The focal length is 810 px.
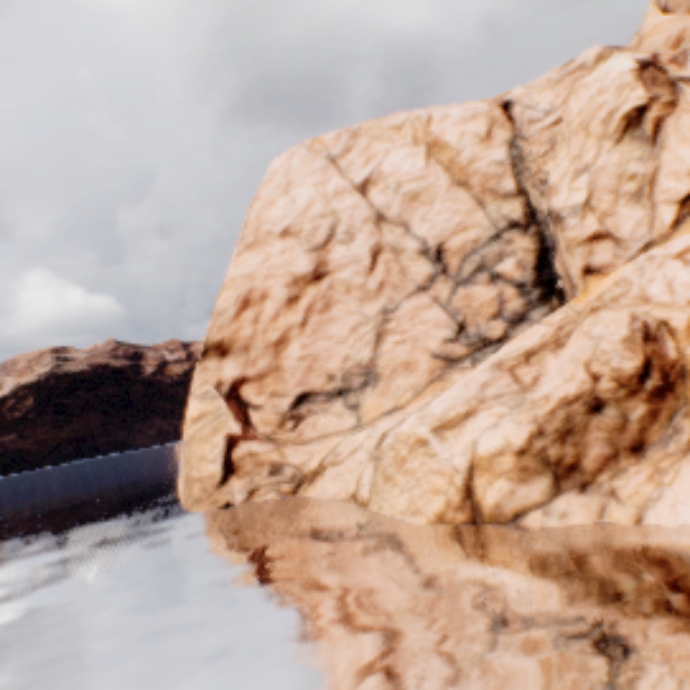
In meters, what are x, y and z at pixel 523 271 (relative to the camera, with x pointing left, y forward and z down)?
(-12.63, 59.56, -5.24)

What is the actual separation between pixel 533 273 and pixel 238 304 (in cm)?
2291

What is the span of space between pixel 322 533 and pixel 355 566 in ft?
23.3

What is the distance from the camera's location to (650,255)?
133ft

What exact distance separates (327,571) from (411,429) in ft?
36.3

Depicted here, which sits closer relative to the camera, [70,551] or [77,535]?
[70,551]

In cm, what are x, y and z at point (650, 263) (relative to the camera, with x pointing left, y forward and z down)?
(-1460, 4029, -388)

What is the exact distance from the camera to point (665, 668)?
1955 centimetres

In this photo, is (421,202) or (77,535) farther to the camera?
(421,202)

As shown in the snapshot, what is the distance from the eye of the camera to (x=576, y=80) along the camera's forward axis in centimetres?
5980

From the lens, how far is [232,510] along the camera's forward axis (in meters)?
50.1

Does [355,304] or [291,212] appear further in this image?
[291,212]

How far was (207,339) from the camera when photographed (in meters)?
64.3

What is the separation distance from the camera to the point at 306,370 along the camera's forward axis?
6280 cm

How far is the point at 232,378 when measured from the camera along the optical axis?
62770mm

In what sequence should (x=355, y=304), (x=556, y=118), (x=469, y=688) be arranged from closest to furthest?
(x=469, y=688) → (x=556, y=118) → (x=355, y=304)

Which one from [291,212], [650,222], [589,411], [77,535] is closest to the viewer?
[589,411]

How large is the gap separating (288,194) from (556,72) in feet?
75.5

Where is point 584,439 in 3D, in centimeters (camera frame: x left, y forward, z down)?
(-1015, 3549, 408)

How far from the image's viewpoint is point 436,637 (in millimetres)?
23815

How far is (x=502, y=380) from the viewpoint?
1608 inches

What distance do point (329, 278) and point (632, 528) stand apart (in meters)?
37.9

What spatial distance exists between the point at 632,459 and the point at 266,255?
39.2 m
